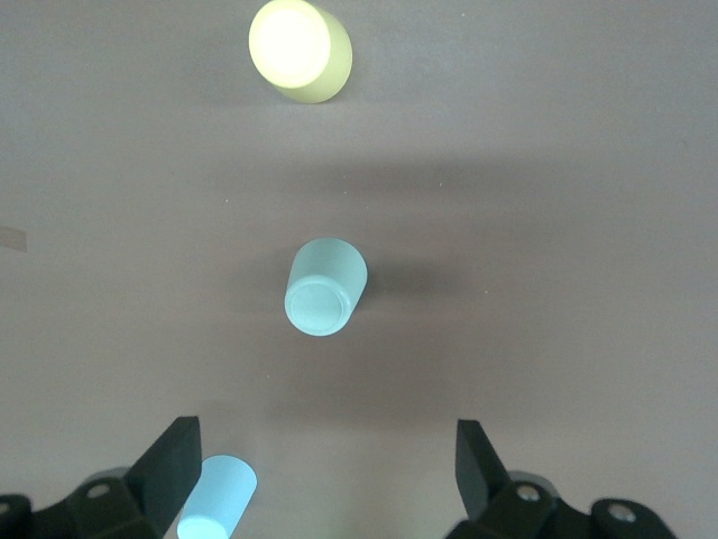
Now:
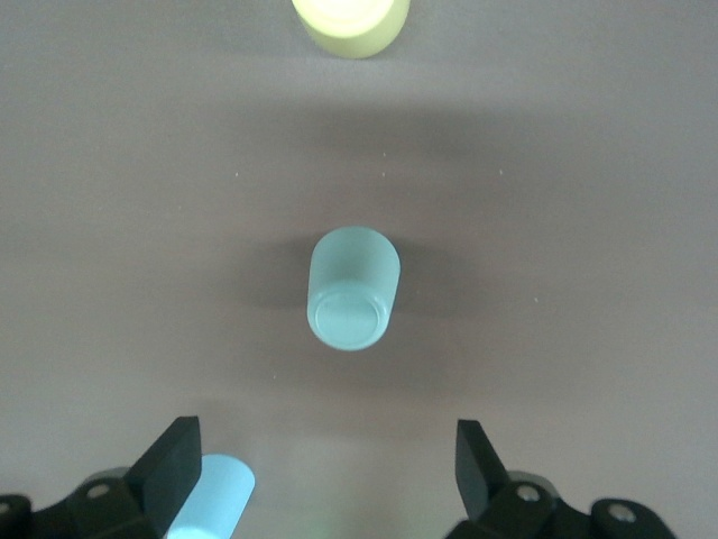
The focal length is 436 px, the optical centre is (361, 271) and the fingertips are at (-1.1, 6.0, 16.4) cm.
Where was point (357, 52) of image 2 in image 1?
[312, 98]
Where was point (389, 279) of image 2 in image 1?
[354, 277]
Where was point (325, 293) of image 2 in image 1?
[297, 288]
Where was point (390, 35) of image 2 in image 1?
[338, 83]
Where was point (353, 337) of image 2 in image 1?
[322, 323]
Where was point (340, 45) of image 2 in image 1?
[296, 93]
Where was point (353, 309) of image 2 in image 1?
[320, 300]
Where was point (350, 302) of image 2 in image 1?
[317, 294]
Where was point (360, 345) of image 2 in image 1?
[329, 331]
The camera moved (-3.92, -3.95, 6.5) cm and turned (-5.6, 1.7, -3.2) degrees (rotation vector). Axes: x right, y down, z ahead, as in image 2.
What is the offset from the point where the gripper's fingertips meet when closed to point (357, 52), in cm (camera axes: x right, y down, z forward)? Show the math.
Match in image 1: (312, 98)
Lens distortion: small
Without the rotation = (312, 98) rotated by (5.6, -1.7, 3.2) degrees = (308, 43)
Disparity in x = 308 - 357 = -49 px
Pixels from centre = 308 - 361 = -53 px
Depth = (focal length * move right - pixels from centre * move ahead) / disparity = (436 * (-3.92) - (-53) * 6.5) / (-49) = (-1709.12 - (-344.5)) / (-49) = -1364.62 / (-49) = 27.8 cm
Right of the camera = (x - centre x) * depth / focal length = (357 - 361) * 27.8 / 436 = -0.3 cm
Down from the camera = (y - centre y) * depth / focal length = (52 - 271) * 27.8 / 436 = -14.0 cm
From the fingertips = (right, down, depth) - fingertips = (-0.3, -14.0, 27.8) - (-1.1, 6.0, 16.4) = (0.8, -20.0, 11.4) cm
Between the fingers? no
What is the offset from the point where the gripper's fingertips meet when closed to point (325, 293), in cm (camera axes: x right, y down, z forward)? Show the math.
Match in image 1: (297, 288)
Lens distortion: small
Without the rotation = (297, 288) rotated by (5.6, -1.7, 3.2) degrees = (284, 241)
Disparity in y = 241 - 293 = -52 px
Pixels from centre = 241 - 271 = -30 px
Depth = (focal length * move down - pixels from centre * move ahead) / disparity = (436 * (-3.95) - (-30) * 6.5) / (-52) = (-1722.2 - (-195)) / (-52) = -1527.2 / (-52) = 29.4 cm
Right of the camera = (x - centre x) * depth / focal length = (325 - 361) * 29.4 / 436 = -2.4 cm
Down from the camera = (y - centre y) * depth / focal length = (293 - 271) * 29.4 / 436 = 1.5 cm
From the fingertips = (right, down, depth) - fingertips = (-2.4, 1.5, 29.4) - (-1.1, 6.0, 16.4) = (-1.3, -4.5, 13.0) cm
Between the fingers? no
